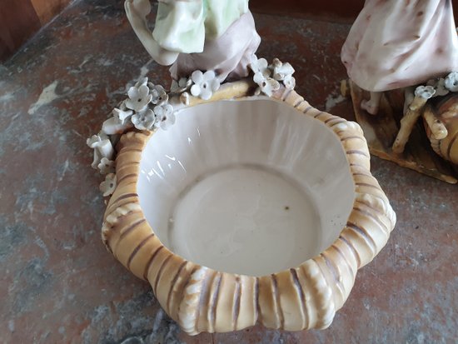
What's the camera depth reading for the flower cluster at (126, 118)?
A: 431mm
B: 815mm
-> A: 431mm
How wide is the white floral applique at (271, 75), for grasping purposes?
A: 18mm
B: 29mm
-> B: 29mm
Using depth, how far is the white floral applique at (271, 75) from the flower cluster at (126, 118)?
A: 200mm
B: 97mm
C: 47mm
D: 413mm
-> B: 97mm
